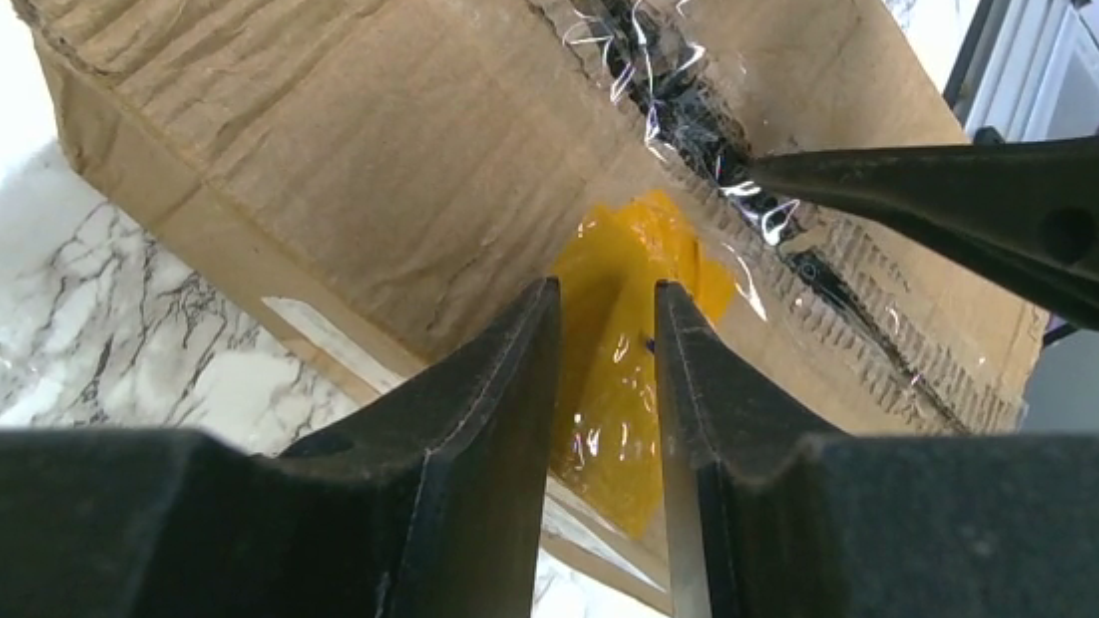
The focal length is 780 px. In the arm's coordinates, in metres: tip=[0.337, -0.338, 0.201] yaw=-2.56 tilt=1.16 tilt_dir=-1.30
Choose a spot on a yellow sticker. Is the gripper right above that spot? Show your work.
Yellow sticker: pixel (611, 309)
Spot straight below the gripper: (593, 298)
Error right in the image ≈ 0.003 m
Error up in the image ≈ -0.002 m
Image right, in the arm's axes = (cos(yaw), sin(yaw)) = (cos(-2.56), sin(-2.56)) = (-0.836, -0.549)
Image up, in the arm's axes = (-sin(yaw), cos(yaw)) = (0.549, -0.836)
Move = error right × image right + error up × image up = 0.003 × (-0.836, -0.549) + (-0.002) × (0.549, -0.836) = (-0.004, 0.000) m
Target = tip + move = (0.337, -0.338) + (-0.004, 0.000) = (0.333, -0.338) m
Length of the move = √((-0.004)² + 0.000²) = 0.004 m
Lined up (within 0.02 m)? 0.004 < 0.02, so yes
